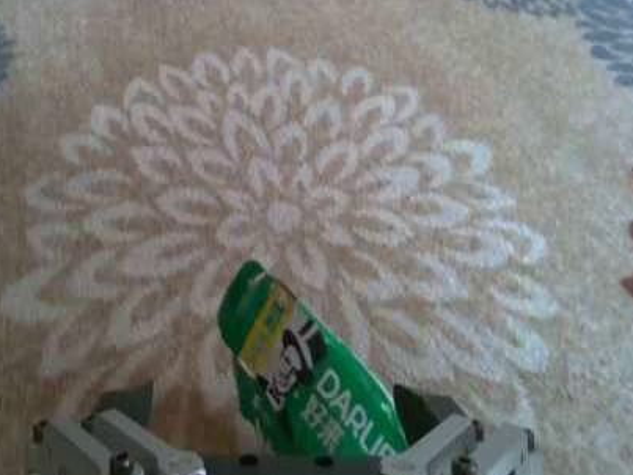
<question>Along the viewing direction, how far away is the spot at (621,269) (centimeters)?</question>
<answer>45.4</answer>
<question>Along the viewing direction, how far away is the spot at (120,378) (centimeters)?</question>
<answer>32.3</answer>
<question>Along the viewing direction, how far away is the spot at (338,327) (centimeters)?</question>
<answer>37.5</answer>
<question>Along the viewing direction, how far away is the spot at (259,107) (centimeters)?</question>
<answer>52.3</answer>
